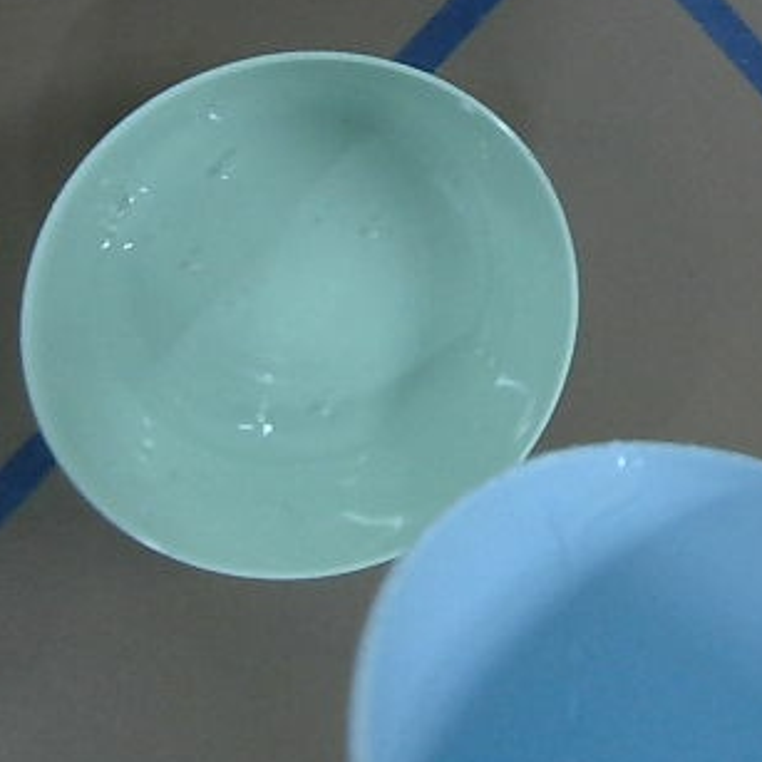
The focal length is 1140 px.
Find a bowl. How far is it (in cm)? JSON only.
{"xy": [296, 328], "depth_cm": 29.0}
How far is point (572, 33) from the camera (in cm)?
30.5
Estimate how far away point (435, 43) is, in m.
0.295
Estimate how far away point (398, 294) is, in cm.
29.5
